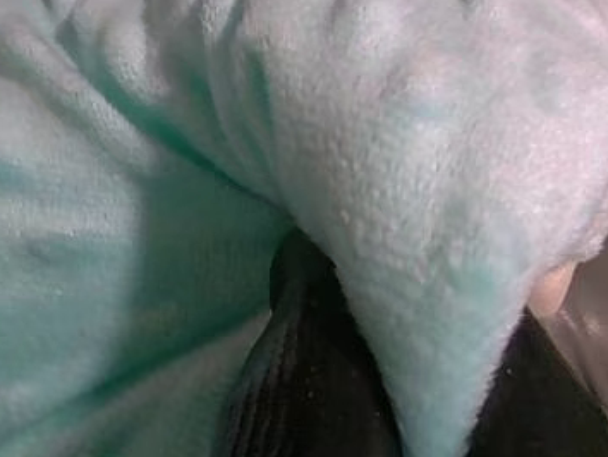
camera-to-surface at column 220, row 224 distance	4.0 in
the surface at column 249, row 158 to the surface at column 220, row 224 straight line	0.6 in
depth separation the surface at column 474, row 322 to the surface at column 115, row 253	1.6 in
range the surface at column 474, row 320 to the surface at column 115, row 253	2.3 in
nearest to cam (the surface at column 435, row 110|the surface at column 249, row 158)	the surface at column 435, row 110
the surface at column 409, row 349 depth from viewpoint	2.4 in
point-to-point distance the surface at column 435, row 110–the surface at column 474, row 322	0.8 in
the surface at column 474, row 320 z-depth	2.4 in
